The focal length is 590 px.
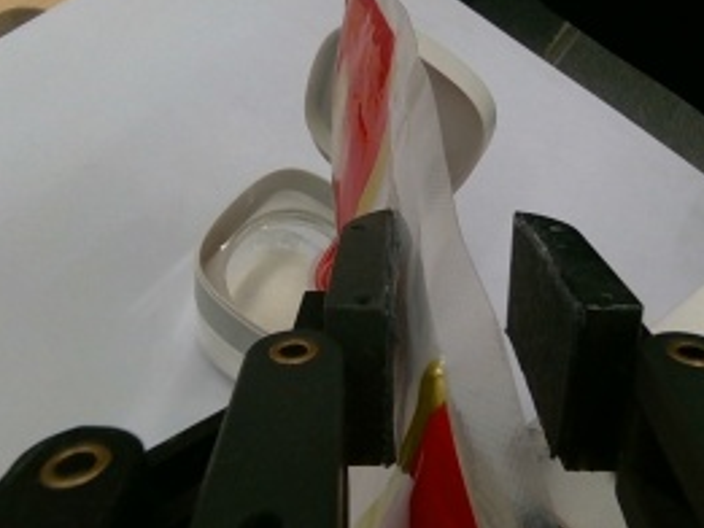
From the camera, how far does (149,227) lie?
342mm

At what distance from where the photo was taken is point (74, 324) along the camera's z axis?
31.3 cm

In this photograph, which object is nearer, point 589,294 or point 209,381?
point 589,294

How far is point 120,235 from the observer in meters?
0.34

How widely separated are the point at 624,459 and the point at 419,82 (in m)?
0.09

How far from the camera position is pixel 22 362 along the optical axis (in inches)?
11.85

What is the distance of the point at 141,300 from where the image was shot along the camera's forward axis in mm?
325

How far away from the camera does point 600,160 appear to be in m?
0.43

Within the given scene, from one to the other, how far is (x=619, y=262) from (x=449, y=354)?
14.21 inches

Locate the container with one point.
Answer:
(257,268)

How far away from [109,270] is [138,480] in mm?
287

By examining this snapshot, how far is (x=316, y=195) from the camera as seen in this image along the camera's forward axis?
266mm

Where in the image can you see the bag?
[370,90]

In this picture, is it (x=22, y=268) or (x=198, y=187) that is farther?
(x=198, y=187)

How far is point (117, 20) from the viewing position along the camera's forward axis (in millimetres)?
396

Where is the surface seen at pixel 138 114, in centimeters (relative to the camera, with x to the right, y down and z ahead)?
(-13.1, -9.3, 37.1)

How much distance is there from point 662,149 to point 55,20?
448 mm

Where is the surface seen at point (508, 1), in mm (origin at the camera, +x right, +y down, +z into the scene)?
(336, -565, 1220)

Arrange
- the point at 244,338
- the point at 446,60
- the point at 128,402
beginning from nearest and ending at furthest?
the point at 446,60, the point at 244,338, the point at 128,402
